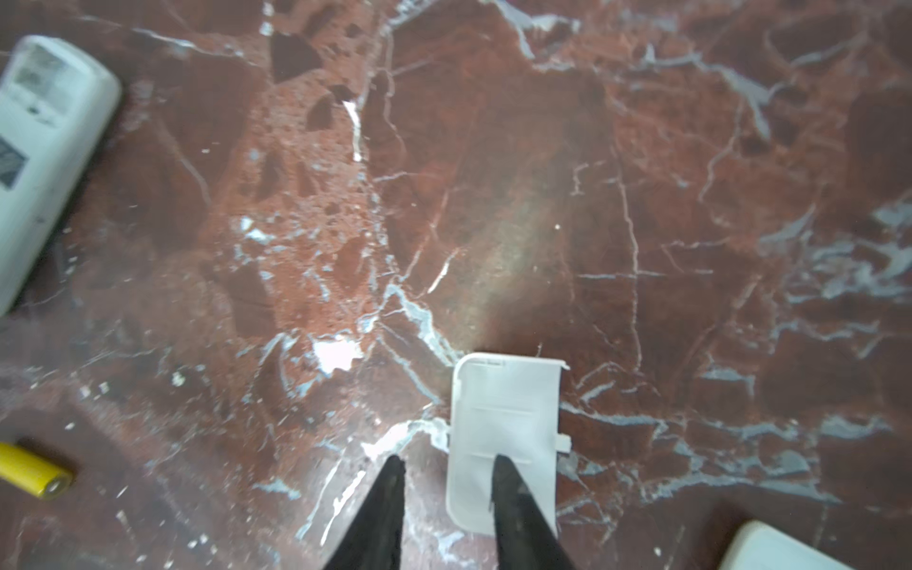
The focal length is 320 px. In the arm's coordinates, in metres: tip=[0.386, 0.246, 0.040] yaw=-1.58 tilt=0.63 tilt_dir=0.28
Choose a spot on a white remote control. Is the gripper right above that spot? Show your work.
White remote control: at (77, 108)
Going straight down, the gripper lands at: (453, 445)
Gap right in the image: about -0.177 m
Gap up in the image: about 0.138 m
Image right, in the arm's axes = (cos(yaw), sin(yaw)) = (cos(-1.58), sin(-1.58)) = (-0.009, -1.000)
Image up, in the arm's axes = (-sin(yaw), cos(yaw)) = (1.000, -0.009)
Move = gap right * image right + gap up * image up = -0.177 * (-0.009, -1.000) + 0.138 * (1.000, -0.009) = (0.140, 0.176) m
Target = tip + move = (0.386, 0.246) + (0.140, 0.176) = (0.526, 0.422) m
Distance to move = sqrt(0.140^2 + 0.176^2) = 0.225 m
Lined up (within 0.02 m)? 0.225 >= 0.02, so no
